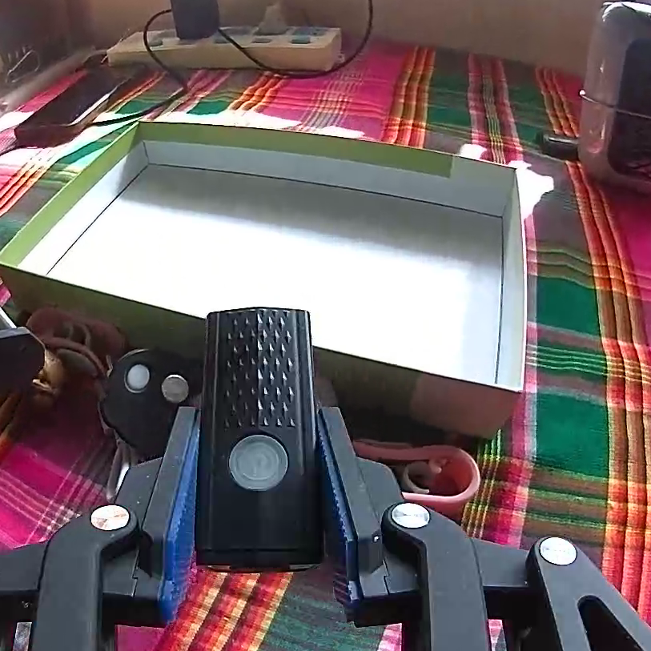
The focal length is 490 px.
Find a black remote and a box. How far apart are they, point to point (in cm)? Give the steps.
Black remote: pixel (258, 519), depth ≈ 9.7 cm
Box: pixel (396, 244), depth ≈ 25.1 cm
Gap across the image ≈ 10.6 cm
Depth gap = 25.1 − 9.7 = 15.4 cm
Total distance = √(gap across the image² + depth gap²) = √(10.6² + 15.4²) = 18.7 cm
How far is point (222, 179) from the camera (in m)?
0.309
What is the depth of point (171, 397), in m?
0.175
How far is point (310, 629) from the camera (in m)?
0.134
